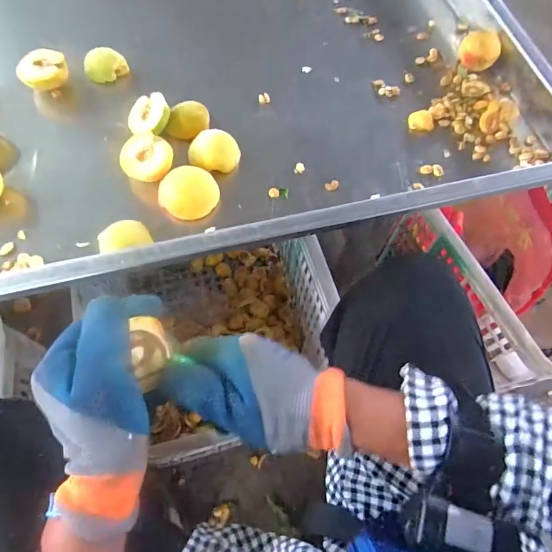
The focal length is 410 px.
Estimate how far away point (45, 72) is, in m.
0.503
